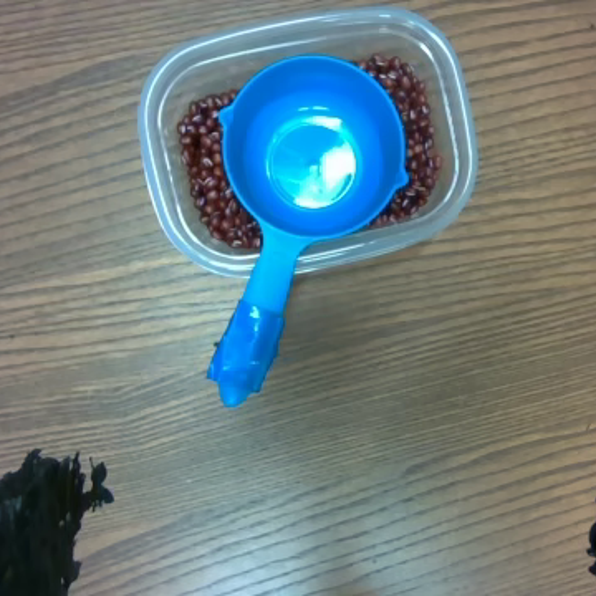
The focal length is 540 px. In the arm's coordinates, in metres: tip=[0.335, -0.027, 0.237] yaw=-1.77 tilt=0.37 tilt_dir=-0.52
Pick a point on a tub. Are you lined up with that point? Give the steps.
Tub: at (452, 120)
Spot straight below the gripper: (303, 319)
Offset right in the picture ≈ 0.073 m
Offset up in the picture ≈ 0.109 m
Picture right, in the arm's axes = (cos(yaw), sin(yaw)) = (cos(-1.77), sin(-1.77)) = (-0.198, -0.980)
Picture up, in the arm's axes = (-sin(yaw), cos(yaw)) = (0.980, -0.198)
Move = offset right * picture right + offset up * picture up = 0.073 * (-0.198, -0.980) + 0.109 * (0.980, -0.198) = (0.092, -0.093) m
Goal = tip + move = (0.335, -0.027) + (0.092, -0.093) = (0.427, -0.120) m
Length of the move = sqrt(0.092^2 + (-0.093)^2) = 0.131 m
Lined up (within 0.02 m)? 0.131 >= 0.02, so no
